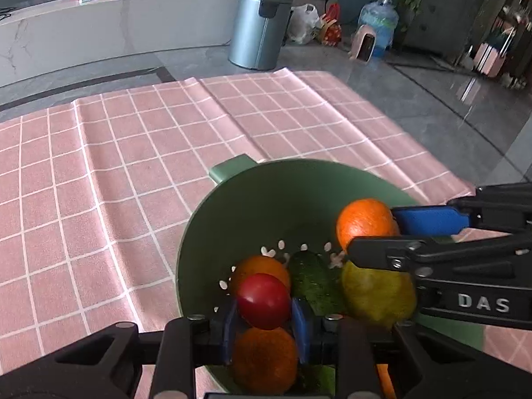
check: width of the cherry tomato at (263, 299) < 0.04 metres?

Yes.

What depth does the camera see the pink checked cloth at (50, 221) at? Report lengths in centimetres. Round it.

Maybe 24 centimetres.

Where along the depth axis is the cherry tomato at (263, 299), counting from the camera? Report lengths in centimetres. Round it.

Approximately 14 centimetres.

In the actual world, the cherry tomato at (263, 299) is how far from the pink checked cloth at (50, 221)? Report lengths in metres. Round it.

Around 0.22 metres.

